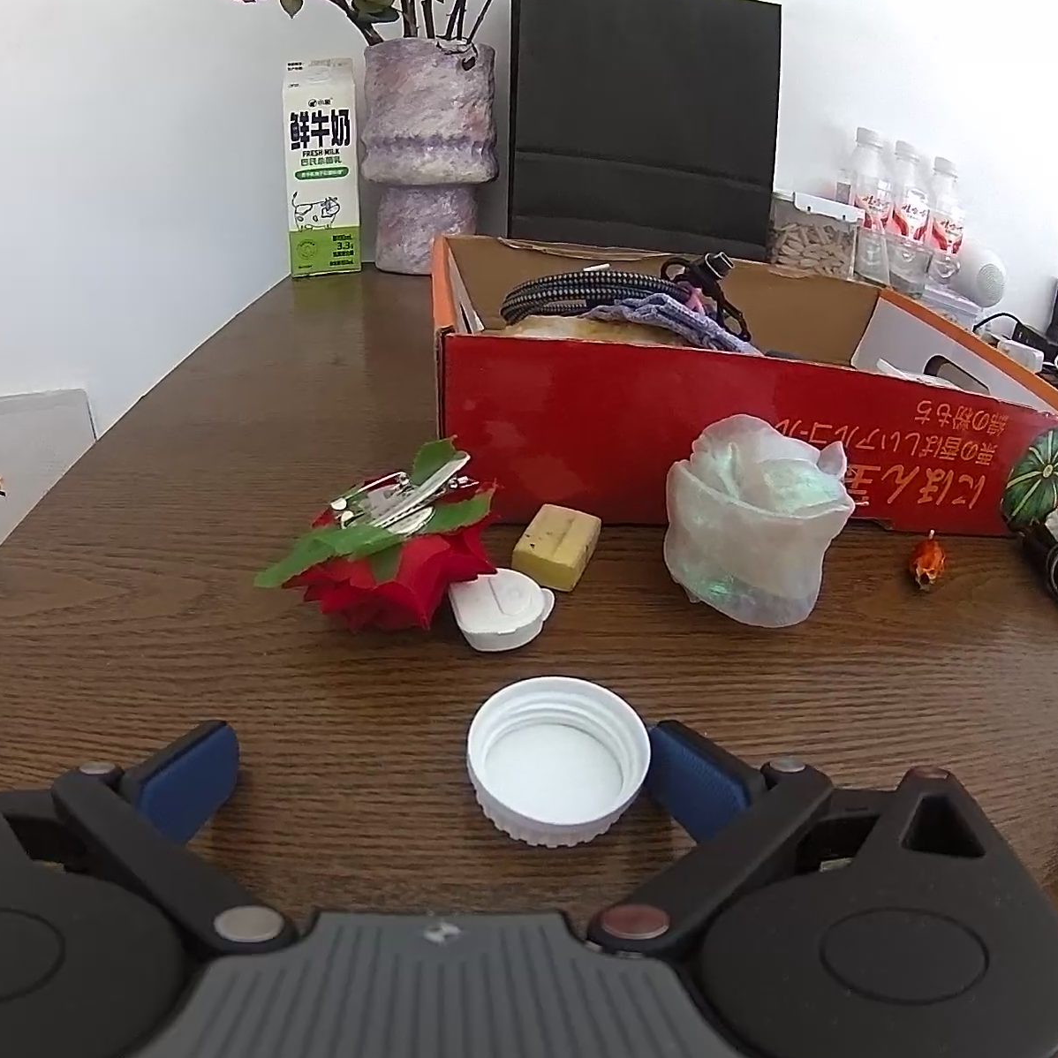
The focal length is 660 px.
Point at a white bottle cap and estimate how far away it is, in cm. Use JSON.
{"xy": [560, 752], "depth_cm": 14.4}
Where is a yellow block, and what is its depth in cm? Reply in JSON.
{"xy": [555, 549], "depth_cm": 20.8}
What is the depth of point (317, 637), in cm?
19.5
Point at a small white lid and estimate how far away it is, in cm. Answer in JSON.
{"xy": [501, 609], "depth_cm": 18.6}
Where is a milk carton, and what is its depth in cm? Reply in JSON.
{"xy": [319, 91], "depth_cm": 50.7}
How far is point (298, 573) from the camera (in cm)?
18.1
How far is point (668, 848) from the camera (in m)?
0.14
